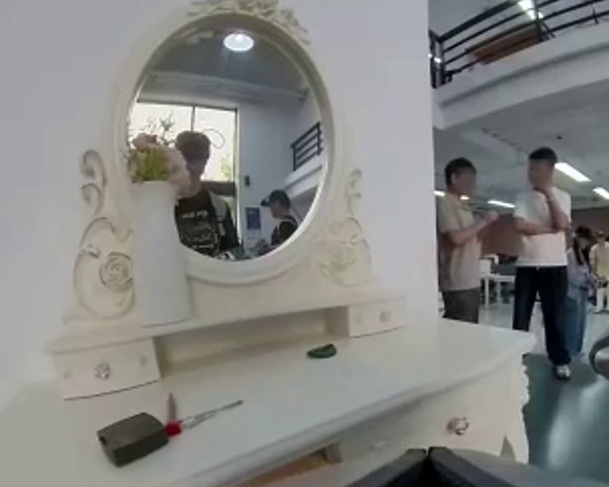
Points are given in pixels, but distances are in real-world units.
How far is pixel x=222, y=232 to pixel x=449, y=469? Round it. about 68 centimetres
I'd like the distance from the camera to pixel x=421, y=127. Round it. about 97 centimetres
Which of pixel x=513, y=141 and pixel x=222, y=232 is the camera farther from? pixel x=513, y=141
Seen from the camera, which is farther off, pixel x=517, y=286 or pixel x=541, y=63? pixel x=541, y=63
What's the camera depth reading for pixel x=183, y=278? Round it. about 57 centimetres
At what distance from the camera does pixel x=449, y=469 appear? Round it. about 7 centimetres
